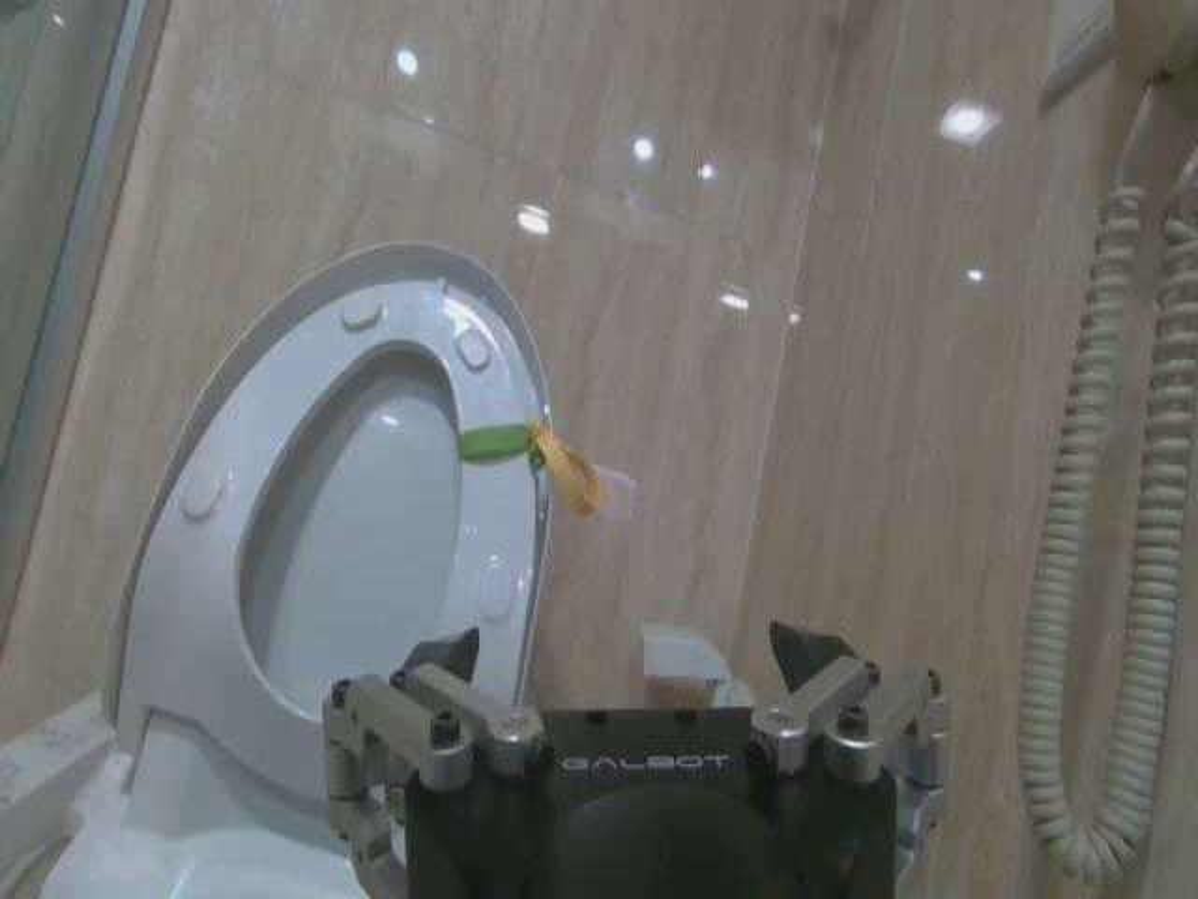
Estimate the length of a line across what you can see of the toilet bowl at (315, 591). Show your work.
Physical span ~ 37.4 cm
Edge pixels: (143, 544), (529, 651)
Span in the image = sqrt((529 - 143)**2 + (651 - 544)**2) = 401 px
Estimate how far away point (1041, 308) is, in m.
0.43
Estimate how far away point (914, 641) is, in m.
0.50
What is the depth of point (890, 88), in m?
0.78
